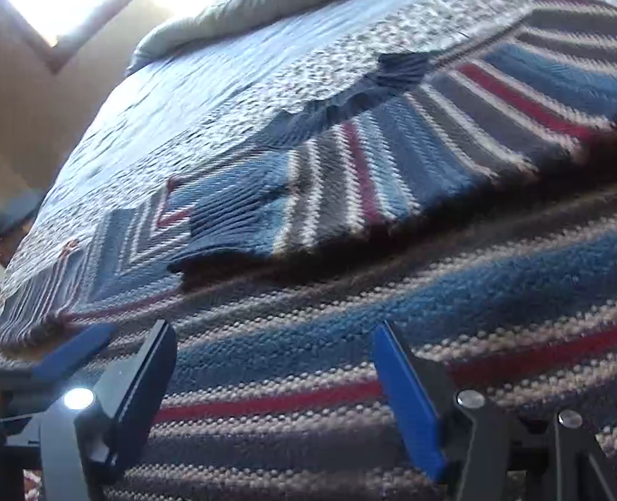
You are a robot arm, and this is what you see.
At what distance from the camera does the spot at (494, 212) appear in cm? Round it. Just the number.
16

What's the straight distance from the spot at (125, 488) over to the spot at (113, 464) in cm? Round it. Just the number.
15

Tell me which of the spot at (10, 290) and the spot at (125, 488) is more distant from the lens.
spot at (10, 290)

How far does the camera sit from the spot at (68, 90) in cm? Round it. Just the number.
178

